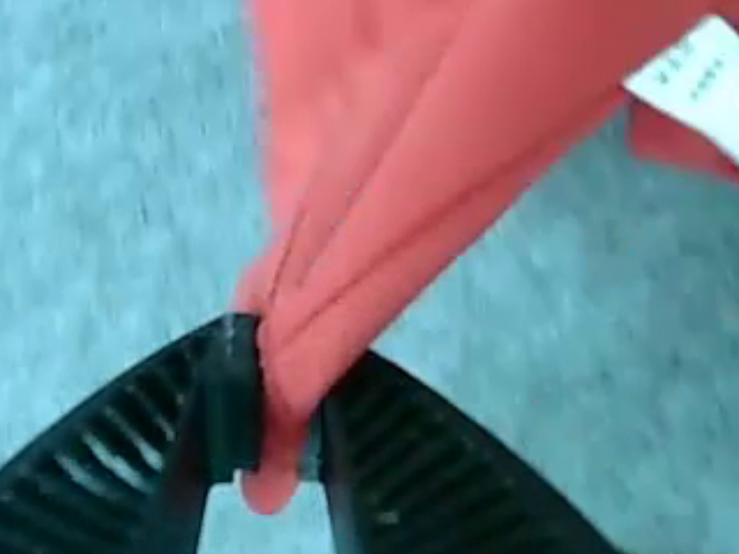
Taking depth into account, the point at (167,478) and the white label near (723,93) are 14.1 centimetres apart.
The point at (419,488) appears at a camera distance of 10.3 centimetres.
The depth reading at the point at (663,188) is 22.2 centimetres.
